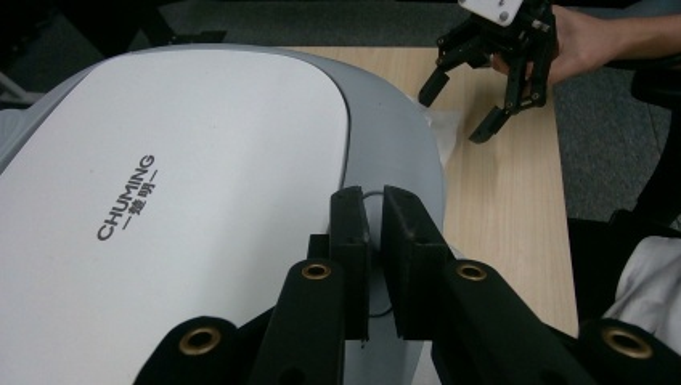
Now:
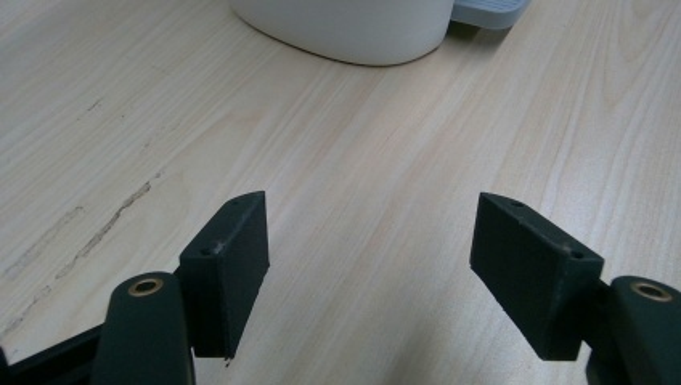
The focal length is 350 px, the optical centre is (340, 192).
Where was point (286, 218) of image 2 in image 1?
out of view
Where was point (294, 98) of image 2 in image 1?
out of view
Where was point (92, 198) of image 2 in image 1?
out of view
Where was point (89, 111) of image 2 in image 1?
out of view
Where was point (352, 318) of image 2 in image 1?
out of view
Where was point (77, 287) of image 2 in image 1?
out of view
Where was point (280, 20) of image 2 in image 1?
out of view
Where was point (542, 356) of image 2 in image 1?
on the gripper
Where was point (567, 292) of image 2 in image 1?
on the gripper
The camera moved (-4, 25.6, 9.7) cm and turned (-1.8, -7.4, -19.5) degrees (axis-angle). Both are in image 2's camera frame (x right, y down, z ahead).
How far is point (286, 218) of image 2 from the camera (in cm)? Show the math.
In image 1: out of view, so can't triangulate
Depth: about 17.0 cm
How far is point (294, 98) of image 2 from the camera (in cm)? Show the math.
In image 1: out of view, so can't triangulate
Depth: about 20.9 cm
